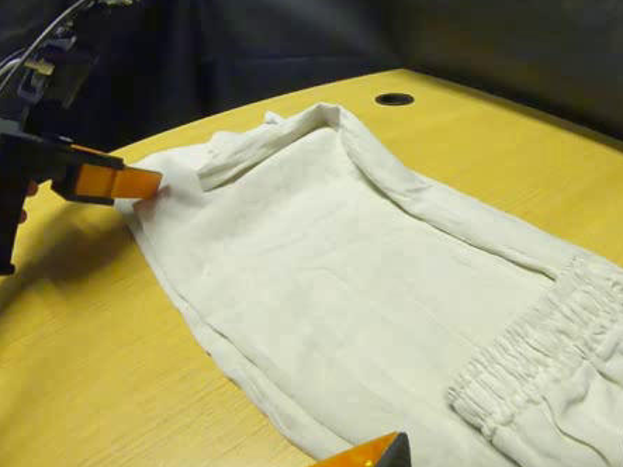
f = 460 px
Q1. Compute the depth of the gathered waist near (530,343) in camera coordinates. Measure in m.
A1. ~0.193 m

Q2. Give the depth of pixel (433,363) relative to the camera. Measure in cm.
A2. ~23.5 cm

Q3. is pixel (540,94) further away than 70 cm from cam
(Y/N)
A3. N

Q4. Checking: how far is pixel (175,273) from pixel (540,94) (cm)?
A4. ~52.4 cm

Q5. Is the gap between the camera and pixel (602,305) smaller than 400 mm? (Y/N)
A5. Y

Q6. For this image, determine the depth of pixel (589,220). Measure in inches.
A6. ~14.0 in

